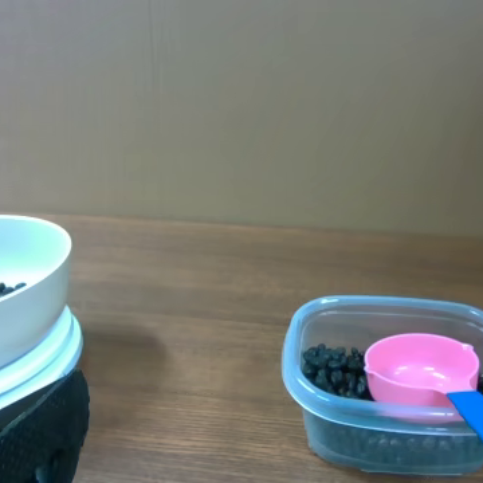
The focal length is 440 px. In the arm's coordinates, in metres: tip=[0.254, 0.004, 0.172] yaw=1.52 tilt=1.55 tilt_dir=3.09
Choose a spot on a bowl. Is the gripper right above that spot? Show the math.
Bowl: pixel (3, 262)
Spot straight below the gripper: below the image
Gap right in the image ≈ -0.258 m
Gap up in the image ≈ 0.263 m
Image right, in the arm's axes = (cos(yaw), sin(yaw)) = (cos(1.52), sin(1.52)) = (0.051, 0.999)
Image up, in the arm's axes = (-sin(yaw), cos(yaw)) = (-0.999, 0.051)
Move = gap right × image right + gap up × image up = -0.258 × (0.051, 0.999) + 0.263 × (-0.999, 0.051) = (-0.276, -0.244) m
New position = tip + move = (0.254, 0.004) + (-0.276, -0.244) = (-0.022, -0.240) m
Distance to move = √((-0.276)² + (-0.244)²) = 0.368 m
Lined up (within 0.02 m)? 0.368 ≥ 0.02, so no
